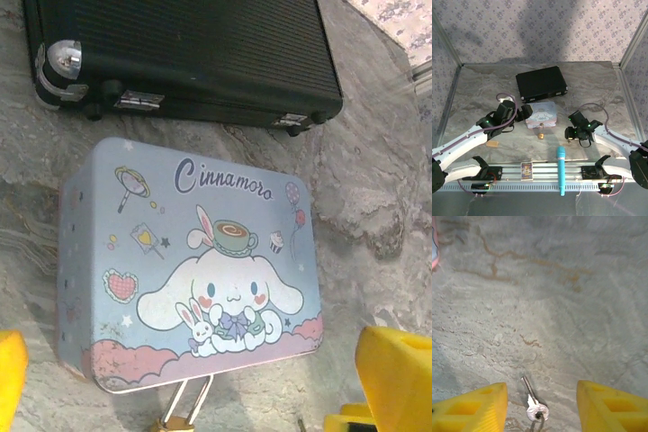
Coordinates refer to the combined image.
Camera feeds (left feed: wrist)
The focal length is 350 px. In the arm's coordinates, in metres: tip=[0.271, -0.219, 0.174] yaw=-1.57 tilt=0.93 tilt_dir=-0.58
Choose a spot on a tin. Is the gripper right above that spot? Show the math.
Tin: pixel (190, 270)
Spot straight below the gripper: (38, 332)
Offset right in the image ~ 0.061 m
Offset up in the image ~ 0.034 m
Image right, in the arm's axes = (cos(yaw), sin(yaw)) = (cos(-1.57), sin(-1.57)) = (0.001, -1.000)
Image up, in the arm's axes = (-sin(yaw), cos(yaw)) = (1.000, 0.001)
Move = offset right * image right + offset up * image up = 0.061 * (0.001, -1.000) + 0.034 * (1.000, 0.001) = (0.034, -0.061) m
New position = tip + move = (0.271, -0.219) + (0.034, -0.061) = (0.305, -0.280) m
Length of the move = sqrt(0.034**2 + (-0.061)**2) = 0.070 m
Lined up (within 0.02 m)? 0.070 >= 0.02, so no
